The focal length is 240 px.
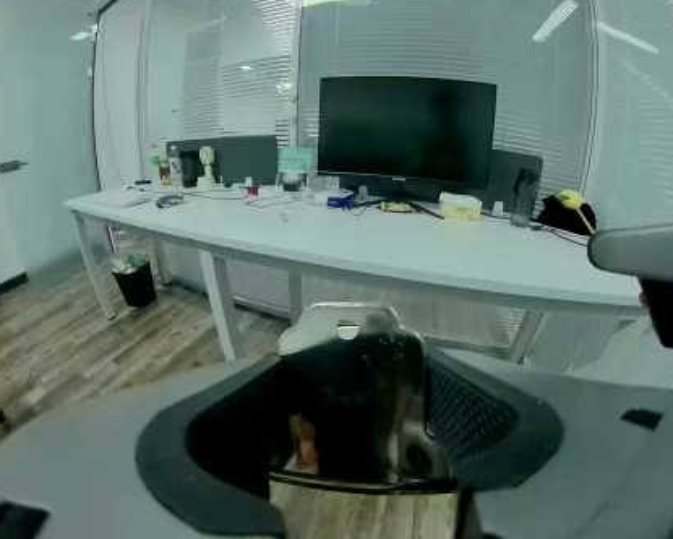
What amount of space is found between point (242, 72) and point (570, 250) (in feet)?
4.909

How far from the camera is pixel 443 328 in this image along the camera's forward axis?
1248 millimetres

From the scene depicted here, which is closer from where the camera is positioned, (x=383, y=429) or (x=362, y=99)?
(x=383, y=429)

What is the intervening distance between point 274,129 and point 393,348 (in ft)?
3.815

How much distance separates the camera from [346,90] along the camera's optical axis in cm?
69.6

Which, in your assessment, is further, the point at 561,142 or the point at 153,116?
the point at 153,116

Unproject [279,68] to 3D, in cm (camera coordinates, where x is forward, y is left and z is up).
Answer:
(86.7, 26.9, 88.0)

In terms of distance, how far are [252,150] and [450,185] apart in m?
0.871

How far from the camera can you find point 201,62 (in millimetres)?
966

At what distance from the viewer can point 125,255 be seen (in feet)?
4.514

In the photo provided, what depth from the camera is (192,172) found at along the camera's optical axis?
3.641 ft

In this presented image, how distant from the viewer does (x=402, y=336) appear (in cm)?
8.4

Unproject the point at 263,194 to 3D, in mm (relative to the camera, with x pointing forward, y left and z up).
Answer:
(949, 301, 303)

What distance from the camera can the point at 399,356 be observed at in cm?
8.4

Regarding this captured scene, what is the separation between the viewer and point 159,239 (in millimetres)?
653

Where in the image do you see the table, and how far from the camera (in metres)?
(368, 252), 0.492 metres

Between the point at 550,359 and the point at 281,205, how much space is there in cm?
130.4
